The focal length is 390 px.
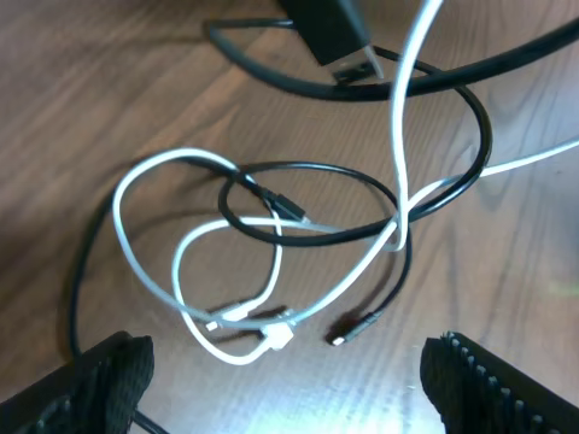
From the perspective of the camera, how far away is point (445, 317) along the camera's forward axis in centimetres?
27.6

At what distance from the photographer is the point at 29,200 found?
0.197 m

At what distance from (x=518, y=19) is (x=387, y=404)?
0.451 metres

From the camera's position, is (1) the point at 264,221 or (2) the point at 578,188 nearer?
(1) the point at 264,221

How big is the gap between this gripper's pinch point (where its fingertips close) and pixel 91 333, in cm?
13.6

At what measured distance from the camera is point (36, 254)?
191 mm

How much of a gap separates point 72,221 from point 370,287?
0.181m

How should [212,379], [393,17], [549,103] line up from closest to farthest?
1. [212,379]
2. [393,17]
3. [549,103]

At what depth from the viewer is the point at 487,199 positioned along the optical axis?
1.088 ft

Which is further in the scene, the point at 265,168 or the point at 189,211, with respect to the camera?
the point at 265,168

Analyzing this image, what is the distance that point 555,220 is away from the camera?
0.360 meters

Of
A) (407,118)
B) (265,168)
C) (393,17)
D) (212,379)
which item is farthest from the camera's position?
(393,17)

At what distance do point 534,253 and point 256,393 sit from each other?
26.8cm

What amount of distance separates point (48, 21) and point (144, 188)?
0.117 m

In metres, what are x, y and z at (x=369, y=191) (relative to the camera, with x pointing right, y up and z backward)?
(0.058, 0.019, -0.285)

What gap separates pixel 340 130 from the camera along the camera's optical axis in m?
0.292

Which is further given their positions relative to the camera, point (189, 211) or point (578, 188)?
point (578, 188)

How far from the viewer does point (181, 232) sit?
0.222 meters

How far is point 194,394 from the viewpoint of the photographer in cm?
19.9

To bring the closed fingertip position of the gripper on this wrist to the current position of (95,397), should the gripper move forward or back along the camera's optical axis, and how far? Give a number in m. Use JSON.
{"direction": "back", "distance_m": 0.019}

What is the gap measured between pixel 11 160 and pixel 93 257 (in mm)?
65

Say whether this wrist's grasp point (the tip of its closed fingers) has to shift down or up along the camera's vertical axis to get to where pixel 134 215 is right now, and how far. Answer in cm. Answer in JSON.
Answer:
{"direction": "up", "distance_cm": 3.5}

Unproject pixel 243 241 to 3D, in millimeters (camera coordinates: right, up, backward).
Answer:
(-28, -15, -235)

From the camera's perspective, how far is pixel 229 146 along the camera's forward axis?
0.824ft

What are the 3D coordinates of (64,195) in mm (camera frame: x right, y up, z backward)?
(-118, 11, -204)

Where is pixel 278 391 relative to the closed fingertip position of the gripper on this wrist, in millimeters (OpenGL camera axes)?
(-6, -62, -120)

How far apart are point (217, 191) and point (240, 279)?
0.055 meters
